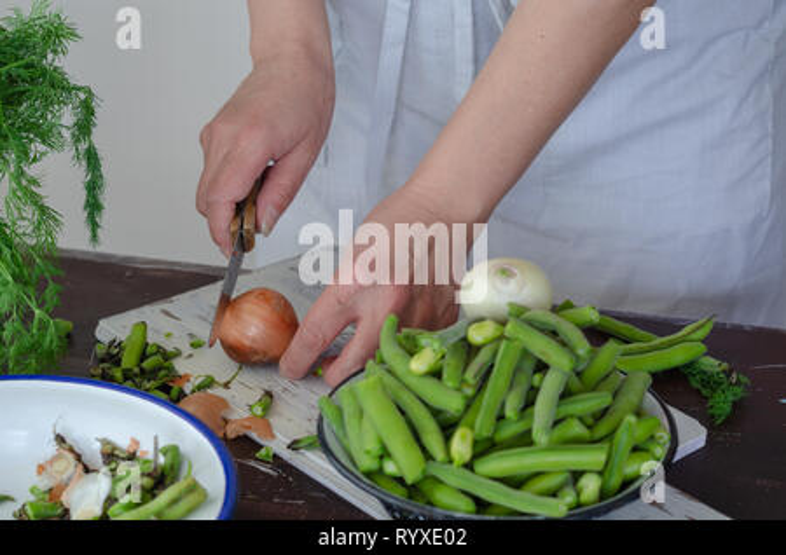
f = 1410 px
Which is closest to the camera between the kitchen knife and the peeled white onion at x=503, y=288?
peeled white onion

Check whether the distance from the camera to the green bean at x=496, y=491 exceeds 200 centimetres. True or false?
False

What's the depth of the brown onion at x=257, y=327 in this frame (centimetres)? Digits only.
114.3

